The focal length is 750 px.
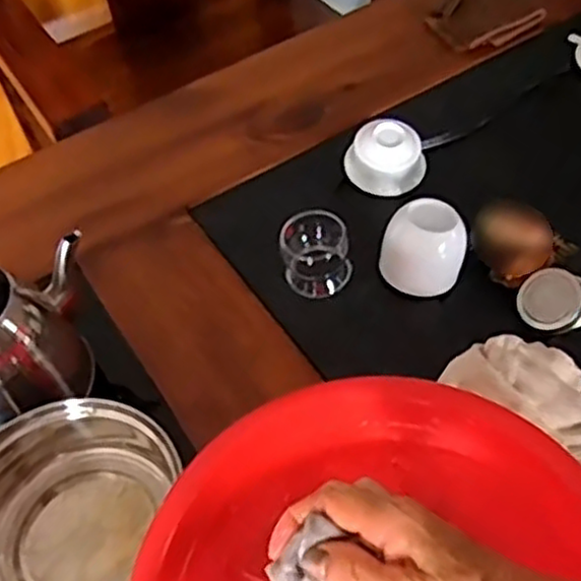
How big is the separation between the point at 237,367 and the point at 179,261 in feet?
0.479

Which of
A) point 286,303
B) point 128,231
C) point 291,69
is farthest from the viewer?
point 291,69

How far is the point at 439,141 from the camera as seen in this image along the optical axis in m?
0.821

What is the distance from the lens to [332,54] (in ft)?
2.906

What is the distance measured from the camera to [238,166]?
0.812 meters

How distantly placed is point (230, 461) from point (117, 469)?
0.359 ft

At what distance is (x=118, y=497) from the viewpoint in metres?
0.559

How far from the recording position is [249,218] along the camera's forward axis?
76.5 centimetres

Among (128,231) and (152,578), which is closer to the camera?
(152,578)

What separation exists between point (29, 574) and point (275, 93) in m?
0.577

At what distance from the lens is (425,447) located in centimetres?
53.5

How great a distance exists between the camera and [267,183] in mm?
783

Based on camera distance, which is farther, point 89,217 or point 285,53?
point 285,53

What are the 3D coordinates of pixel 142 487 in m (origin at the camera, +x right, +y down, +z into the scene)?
(-0.111, 0.148, 0.563)

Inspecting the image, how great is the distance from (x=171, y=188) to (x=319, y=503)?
52.1cm

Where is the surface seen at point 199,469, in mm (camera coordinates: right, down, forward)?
(-61, 121, 502)

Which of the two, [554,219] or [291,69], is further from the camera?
[291,69]

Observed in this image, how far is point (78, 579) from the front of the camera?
1.752ft

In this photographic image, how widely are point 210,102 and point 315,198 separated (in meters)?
0.211

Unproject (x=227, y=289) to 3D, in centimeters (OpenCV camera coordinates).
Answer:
(-6.0, 0.0, 71.7)

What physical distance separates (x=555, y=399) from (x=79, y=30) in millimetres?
1430

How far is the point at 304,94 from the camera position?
0.880m

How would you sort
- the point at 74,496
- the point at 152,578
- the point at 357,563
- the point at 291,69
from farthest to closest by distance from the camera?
the point at 291,69, the point at 74,496, the point at 152,578, the point at 357,563
